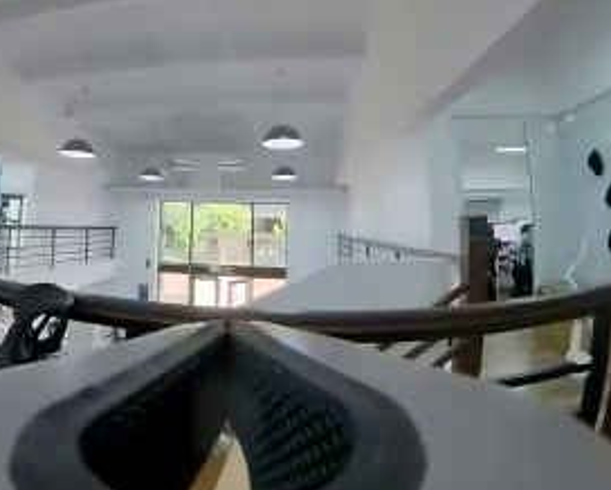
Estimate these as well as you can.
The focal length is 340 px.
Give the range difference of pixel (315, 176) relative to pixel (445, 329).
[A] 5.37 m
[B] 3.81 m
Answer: A
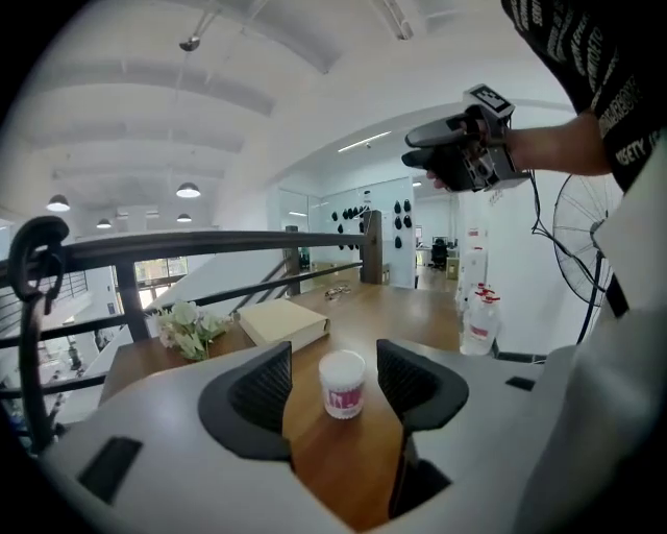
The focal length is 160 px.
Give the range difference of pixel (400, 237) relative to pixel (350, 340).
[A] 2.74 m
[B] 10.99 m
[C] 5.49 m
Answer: A
